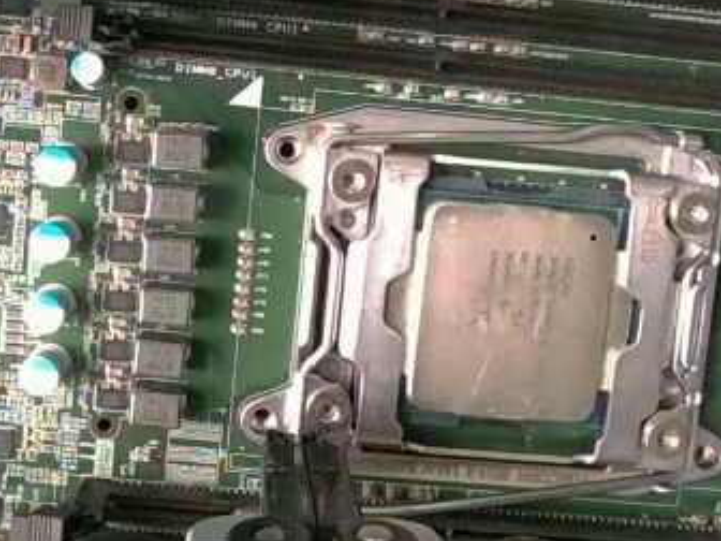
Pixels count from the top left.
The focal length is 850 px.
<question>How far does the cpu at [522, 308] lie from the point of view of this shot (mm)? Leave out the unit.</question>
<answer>176</answer>
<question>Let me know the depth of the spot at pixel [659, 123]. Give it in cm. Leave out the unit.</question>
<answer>18.1</answer>
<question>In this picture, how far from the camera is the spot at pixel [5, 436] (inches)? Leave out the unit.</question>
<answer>6.8</answer>
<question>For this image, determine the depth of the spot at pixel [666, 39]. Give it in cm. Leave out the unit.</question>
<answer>17.7</answer>
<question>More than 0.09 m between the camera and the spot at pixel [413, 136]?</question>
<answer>yes</answer>
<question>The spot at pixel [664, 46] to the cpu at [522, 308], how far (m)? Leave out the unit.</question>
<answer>0.061</answer>
